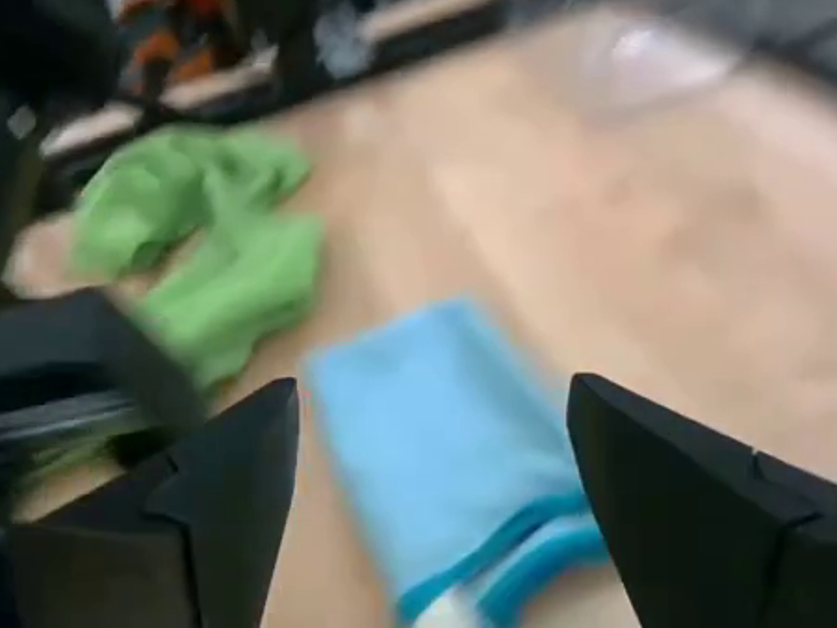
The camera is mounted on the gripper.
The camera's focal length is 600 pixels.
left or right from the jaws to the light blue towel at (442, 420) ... right
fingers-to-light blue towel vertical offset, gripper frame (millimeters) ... down by 129
